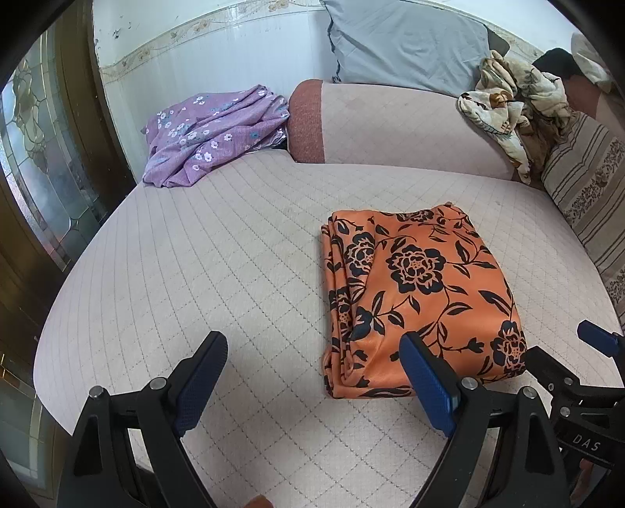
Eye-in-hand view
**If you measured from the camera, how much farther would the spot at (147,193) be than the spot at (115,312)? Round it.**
The spot at (147,193) is farther by 26 cm.

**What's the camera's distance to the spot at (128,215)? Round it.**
Roughly 51 cm.

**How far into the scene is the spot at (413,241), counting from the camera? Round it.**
It's 31 cm away.

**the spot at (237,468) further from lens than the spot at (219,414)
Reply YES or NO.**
NO

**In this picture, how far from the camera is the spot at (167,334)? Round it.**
The camera is 29 cm from the spot at (167,334).

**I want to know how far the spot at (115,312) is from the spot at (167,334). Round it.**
About 14 cm apart.

